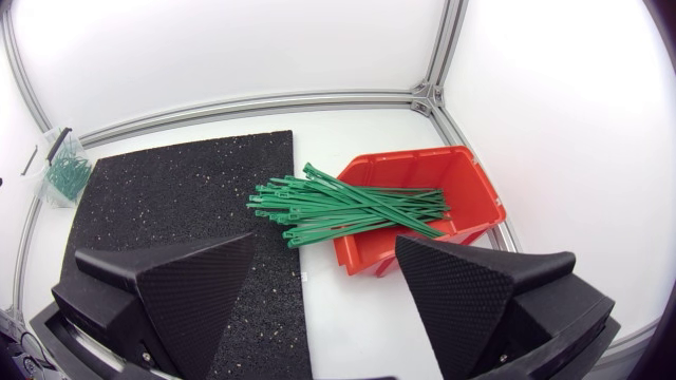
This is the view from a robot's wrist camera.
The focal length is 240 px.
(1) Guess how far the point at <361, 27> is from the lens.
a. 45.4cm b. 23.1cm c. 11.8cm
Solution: a
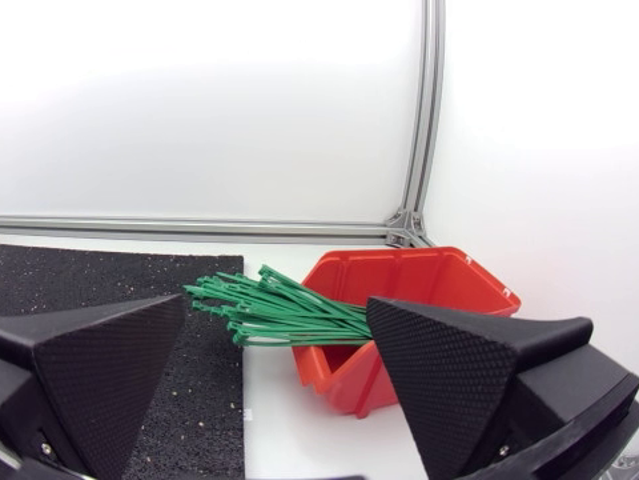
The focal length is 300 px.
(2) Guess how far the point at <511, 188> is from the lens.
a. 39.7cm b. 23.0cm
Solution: a
